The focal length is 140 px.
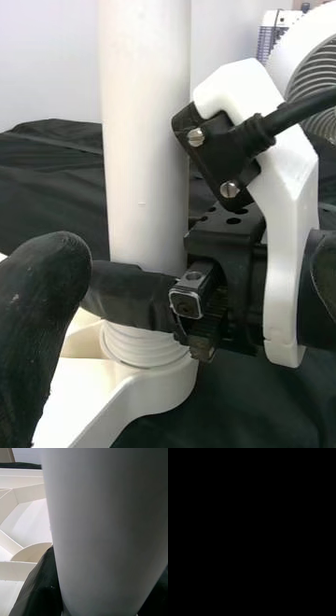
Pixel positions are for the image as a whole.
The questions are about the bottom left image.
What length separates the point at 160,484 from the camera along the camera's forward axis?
0.039 m

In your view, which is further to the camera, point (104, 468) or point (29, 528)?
point (29, 528)

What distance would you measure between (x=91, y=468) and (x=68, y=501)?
0.044 ft

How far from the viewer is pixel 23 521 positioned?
0.288 m

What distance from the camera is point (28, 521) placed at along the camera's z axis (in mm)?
289

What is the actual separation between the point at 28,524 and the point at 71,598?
0.826 ft

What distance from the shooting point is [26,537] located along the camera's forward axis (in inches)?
9.83

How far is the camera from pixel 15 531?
0.855ft

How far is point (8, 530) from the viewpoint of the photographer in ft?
0.863

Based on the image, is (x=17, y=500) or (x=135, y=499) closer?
(x=135, y=499)

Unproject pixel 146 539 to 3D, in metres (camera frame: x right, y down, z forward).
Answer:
(0.021, 0.003, 0.048)

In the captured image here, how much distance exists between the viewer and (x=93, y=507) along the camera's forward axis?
4.5 centimetres

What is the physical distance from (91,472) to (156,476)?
18mm

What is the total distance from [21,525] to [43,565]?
24.1cm

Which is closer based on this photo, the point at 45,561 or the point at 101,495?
the point at 101,495

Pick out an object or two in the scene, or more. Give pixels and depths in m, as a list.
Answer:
- leg [117,528]: 0.046 m

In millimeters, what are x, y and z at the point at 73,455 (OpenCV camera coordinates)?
(-3, -22, 40)

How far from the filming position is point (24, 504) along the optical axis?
33.1 centimetres
